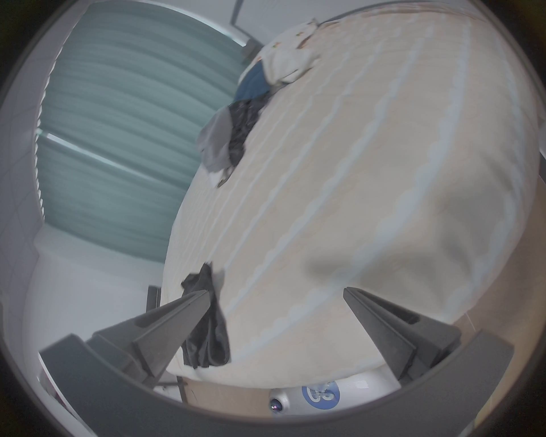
Need depth of point (x=337, y=102) from the camera. Reply in plain English.
Around 0.177m.
Please tell me the depth of point (x=194, y=122) as seen from the camera. Reply in plain English.
About 1.233m.
How far away from the viewer does point (x=219, y=311) sit? Reply in plain English.
Its depth is about 0.243m.
From the camera, how far is point (x=346, y=220)? Reply in plain English.
It's roughly 0.129m from the lens.
